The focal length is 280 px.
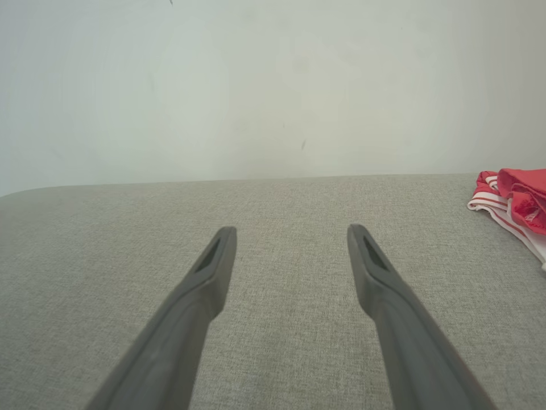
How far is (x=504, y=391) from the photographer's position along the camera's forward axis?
0.113 m

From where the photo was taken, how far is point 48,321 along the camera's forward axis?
0.206 m

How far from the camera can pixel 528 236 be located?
185 millimetres

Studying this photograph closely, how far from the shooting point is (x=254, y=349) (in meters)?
0.157

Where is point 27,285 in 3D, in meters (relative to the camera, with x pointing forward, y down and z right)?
(0.247, 0.068, -0.209)

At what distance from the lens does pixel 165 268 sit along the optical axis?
0.234 metres

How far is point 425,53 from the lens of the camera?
15.93 inches

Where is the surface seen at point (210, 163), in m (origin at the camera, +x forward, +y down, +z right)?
(0.590, -0.084, -0.126)

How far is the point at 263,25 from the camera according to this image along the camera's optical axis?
451 millimetres

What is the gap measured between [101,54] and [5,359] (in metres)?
0.534

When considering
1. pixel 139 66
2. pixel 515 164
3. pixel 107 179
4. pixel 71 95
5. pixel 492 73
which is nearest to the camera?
pixel 492 73

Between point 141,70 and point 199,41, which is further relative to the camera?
point 141,70

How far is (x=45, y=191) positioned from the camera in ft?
1.603

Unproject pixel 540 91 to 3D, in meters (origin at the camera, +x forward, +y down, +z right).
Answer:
(0.379, -0.173, 0.402)

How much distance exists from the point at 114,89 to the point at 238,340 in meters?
0.576

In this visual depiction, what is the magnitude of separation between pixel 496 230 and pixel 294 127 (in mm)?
370

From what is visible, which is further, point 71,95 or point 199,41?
point 71,95

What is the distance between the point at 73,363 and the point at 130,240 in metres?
0.129

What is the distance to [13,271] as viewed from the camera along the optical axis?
0.270 meters

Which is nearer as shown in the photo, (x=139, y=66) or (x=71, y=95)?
(x=139, y=66)

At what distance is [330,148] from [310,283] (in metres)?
0.363

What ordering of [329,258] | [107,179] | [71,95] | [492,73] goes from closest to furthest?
1. [329,258]
2. [492,73]
3. [71,95]
4. [107,179]

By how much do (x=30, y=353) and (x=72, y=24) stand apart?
577 mm
